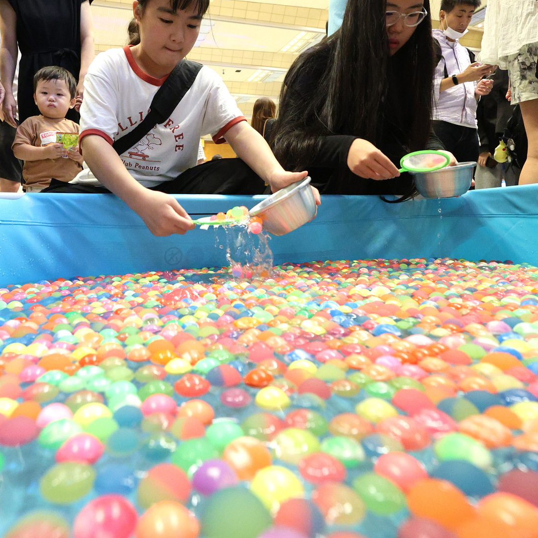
nearer to lens (the metal bowl @ (286, 209) / the man wearing white face mask):
The metal bowl.
